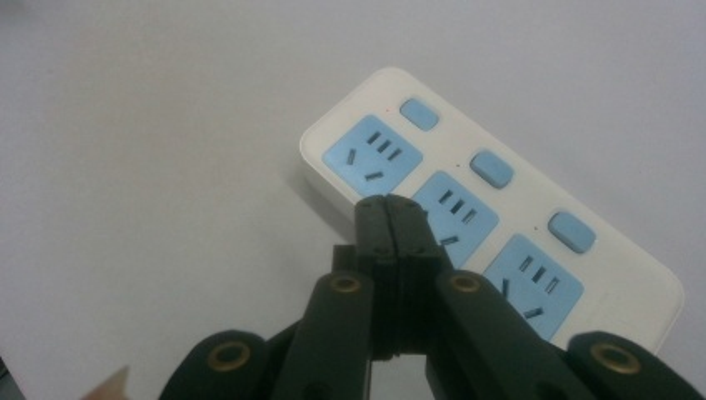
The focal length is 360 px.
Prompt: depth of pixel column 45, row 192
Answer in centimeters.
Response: Along the camera's viewing axis, pixel column 45, row 192 is 18.3 cm out.

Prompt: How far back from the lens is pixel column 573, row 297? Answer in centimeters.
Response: Pixel column 573, row 297 appears at a camera distance of 14.2 cm.

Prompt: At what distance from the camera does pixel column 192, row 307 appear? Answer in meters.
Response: Looking through the camera, pixel column 192, row 307 is about 0.165 m away.

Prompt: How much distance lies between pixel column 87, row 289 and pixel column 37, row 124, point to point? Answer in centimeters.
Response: The vector from pixel column 87, row 289 to pixel column 37, row 124 has a length of 10.1 cm.

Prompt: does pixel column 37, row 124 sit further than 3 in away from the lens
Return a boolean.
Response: True

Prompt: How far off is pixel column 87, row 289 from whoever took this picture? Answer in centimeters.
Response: The distance between the lens and pixel column 87, row 289 is 16.7 cm.

